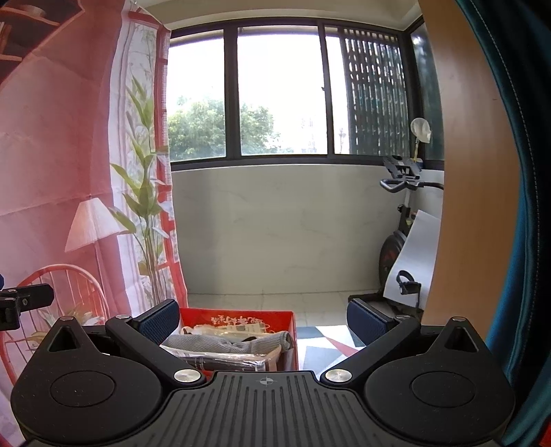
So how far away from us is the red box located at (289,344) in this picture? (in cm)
Roughly 50.3 centimeters.
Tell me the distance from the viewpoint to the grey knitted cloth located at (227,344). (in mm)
Roughly 533 millimeters.
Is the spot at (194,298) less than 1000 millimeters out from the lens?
No.
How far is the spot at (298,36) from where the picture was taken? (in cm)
Roughly 161.8 centimeters.
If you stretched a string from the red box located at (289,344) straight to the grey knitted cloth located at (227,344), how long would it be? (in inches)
Roughly 5.4 inches.
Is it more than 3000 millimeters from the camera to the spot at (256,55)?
No.
